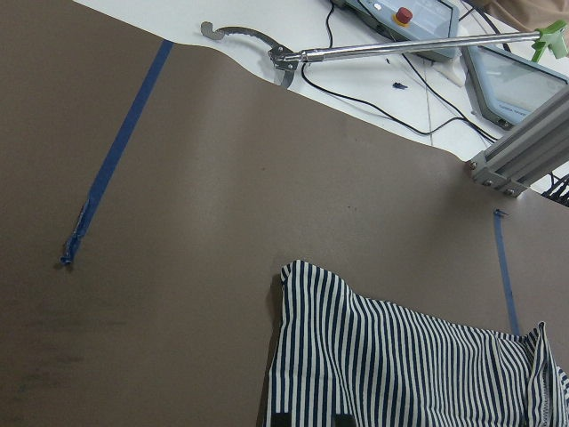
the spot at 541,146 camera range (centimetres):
42.9
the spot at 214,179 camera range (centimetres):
35.6
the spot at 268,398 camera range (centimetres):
28.5
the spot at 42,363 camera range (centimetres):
24.6
